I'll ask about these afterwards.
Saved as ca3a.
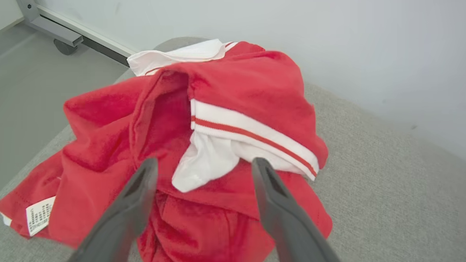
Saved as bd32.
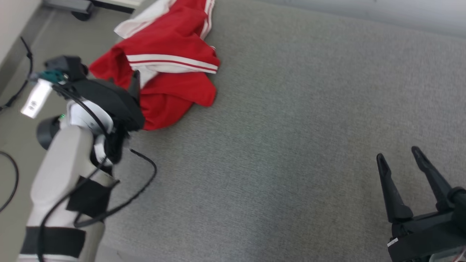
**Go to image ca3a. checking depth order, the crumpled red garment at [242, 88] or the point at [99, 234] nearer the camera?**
The point at [99, 234]

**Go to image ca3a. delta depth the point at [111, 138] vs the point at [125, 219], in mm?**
93 mm

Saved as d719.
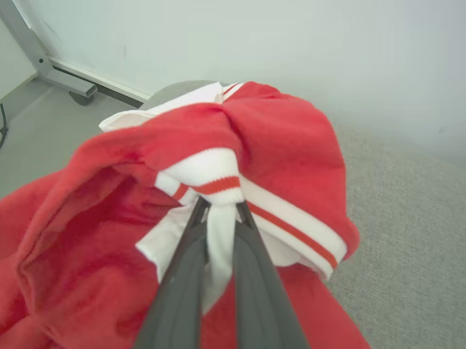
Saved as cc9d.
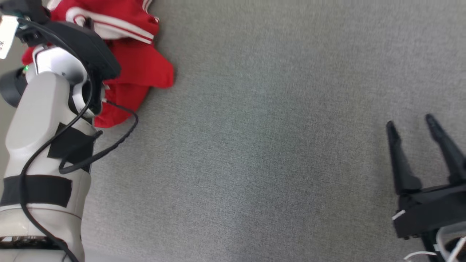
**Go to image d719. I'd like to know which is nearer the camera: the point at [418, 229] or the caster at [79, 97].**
The point at [418, 229]

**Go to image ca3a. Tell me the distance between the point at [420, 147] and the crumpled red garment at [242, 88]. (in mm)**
288 mm

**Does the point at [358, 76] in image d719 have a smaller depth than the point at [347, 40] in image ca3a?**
Yes

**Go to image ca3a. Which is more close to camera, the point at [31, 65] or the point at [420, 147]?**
The point at [420, 147]

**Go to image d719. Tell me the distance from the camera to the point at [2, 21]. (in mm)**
503 mm

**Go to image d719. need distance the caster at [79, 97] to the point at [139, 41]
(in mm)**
321 mm

